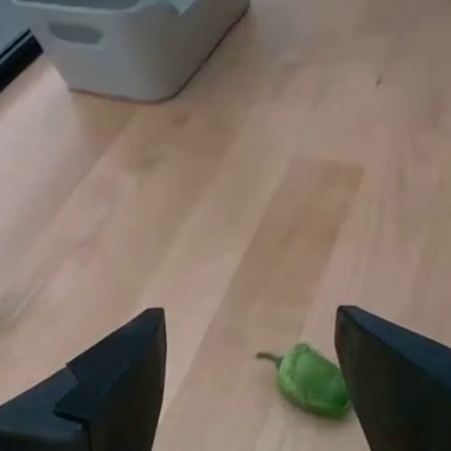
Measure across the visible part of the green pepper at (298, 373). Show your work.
True span ≈ 4.8 cm
Endpoints: (272, 353), (348, 410)
Span in pixels = √((348 - 272)² + (410 - 353)²) = 95 px
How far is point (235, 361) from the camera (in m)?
0.23
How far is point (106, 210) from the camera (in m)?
0.32
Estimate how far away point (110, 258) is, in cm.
28.9
